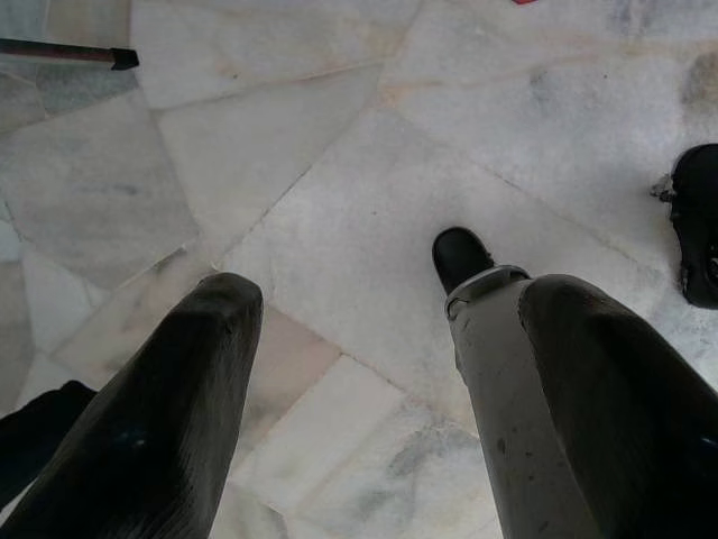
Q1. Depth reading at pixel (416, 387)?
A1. About 654 mm.

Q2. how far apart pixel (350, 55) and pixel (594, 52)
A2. About 305 mm.

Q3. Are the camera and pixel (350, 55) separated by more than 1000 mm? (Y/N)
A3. N.

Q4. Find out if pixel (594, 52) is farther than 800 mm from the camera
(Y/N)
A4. N.

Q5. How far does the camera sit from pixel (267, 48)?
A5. About 609 mm.

